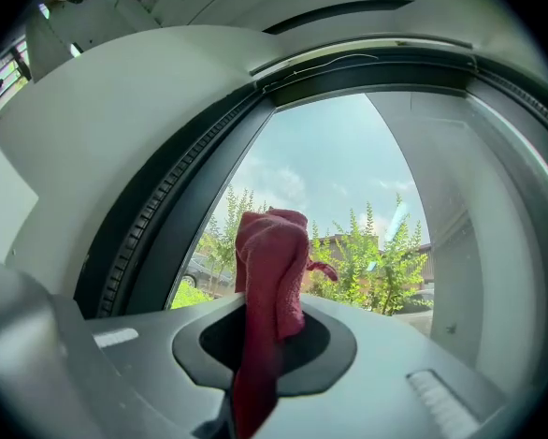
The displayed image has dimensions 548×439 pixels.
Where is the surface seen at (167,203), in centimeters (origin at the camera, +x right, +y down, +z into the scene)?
(-15.1, -2.4, 17.2)

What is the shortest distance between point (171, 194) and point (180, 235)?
2.45 inches

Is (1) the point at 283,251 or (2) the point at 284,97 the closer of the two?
(1) the point at 283,251

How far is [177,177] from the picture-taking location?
182 millimetres

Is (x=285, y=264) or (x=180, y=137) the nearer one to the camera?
(x=285, y=264)

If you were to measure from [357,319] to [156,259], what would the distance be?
0.746 ft

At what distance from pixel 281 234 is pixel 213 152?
0.230m

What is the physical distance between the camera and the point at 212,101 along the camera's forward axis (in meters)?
0.264

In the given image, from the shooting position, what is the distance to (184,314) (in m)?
0.060

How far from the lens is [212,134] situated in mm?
233

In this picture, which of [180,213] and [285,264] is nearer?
[285,264]

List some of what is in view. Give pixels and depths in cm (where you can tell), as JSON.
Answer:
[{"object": "window glass", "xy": [346, 174]}, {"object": "cloth", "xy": [271, 258], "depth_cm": 8.6}]

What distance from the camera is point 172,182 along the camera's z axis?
177 millimetres

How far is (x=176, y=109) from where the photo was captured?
0.645 ft

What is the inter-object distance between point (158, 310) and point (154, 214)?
0.139 meters

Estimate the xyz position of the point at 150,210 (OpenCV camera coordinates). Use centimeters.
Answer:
(-16.4, -1.4, 15.1)

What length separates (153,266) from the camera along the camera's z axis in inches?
5.95

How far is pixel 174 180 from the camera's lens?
179 millimetres
